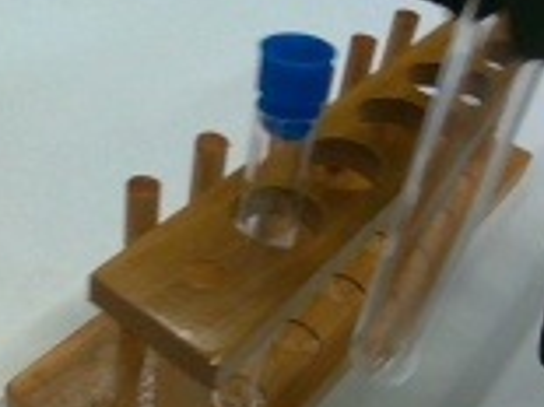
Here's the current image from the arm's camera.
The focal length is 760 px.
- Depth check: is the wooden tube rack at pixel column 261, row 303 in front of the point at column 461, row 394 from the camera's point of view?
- yes
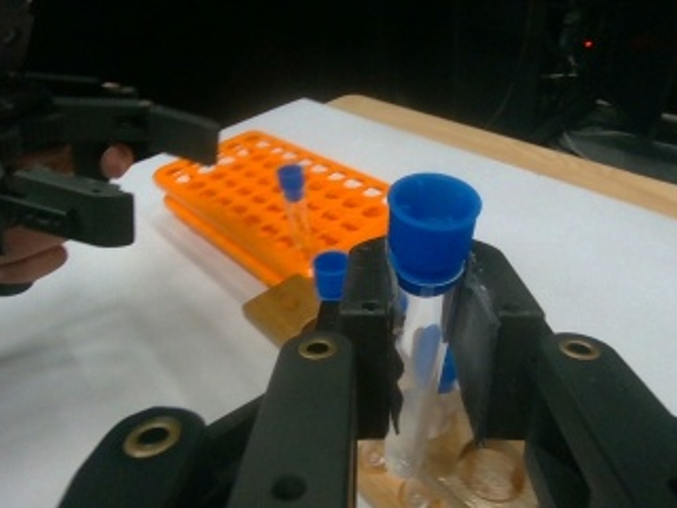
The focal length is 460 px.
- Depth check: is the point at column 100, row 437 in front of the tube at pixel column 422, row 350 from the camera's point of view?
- no
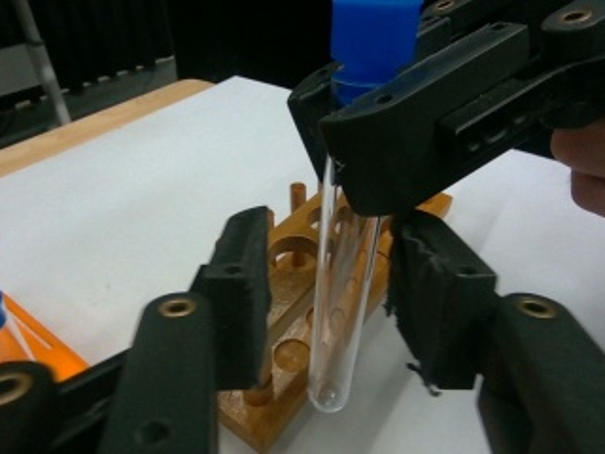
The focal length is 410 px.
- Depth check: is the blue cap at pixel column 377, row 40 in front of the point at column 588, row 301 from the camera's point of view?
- yes
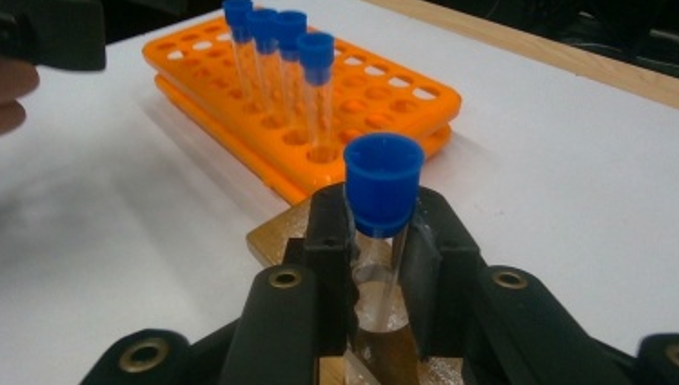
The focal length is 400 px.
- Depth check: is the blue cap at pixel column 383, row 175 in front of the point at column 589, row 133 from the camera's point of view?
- yes
